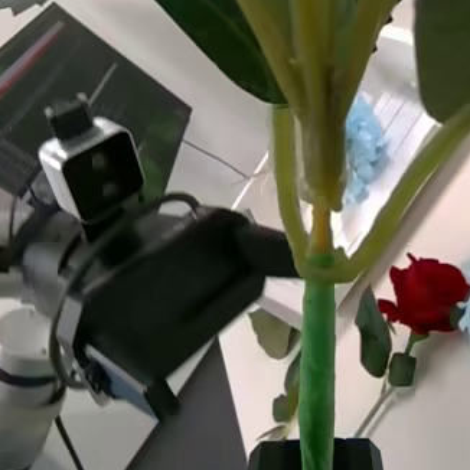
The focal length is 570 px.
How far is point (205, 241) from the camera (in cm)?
29.7
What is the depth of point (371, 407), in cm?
57.7
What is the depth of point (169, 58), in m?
2.167
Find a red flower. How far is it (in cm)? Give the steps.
Location: (423, 296)
Edge pixels: (409, 326), (438, 262)
Size in the image = √((438 - 409)² + (326 - 262)²) = 70 px
Physical size ≈ 6.6 cm
Distance from the camera = focal length × physical size / size in the image = 570 × 6.6 / 70 = 53.7 cm
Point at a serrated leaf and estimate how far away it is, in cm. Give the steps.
Location: (401, 369)
Edge pixels: (400, 387), (403, 353)
Size in the image = √((403 - 400)² + (387 - 353)²) = 34 px
Physical size ≈ 3.2 cm
Distance from the camera = focal length × physical size / size in the image = 570 × 3.2 / 34 = 53.6 cm
